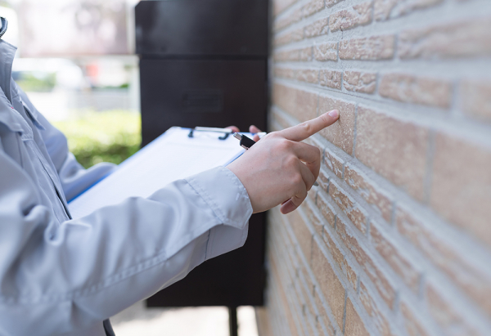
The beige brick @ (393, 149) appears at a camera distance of 63 cm.
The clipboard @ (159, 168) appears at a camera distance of 93 cm.
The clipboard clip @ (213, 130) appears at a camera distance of 102 cm.
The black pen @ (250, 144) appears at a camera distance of 81 cm.
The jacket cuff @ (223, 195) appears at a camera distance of 70 cm.
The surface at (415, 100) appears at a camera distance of 60 cm.
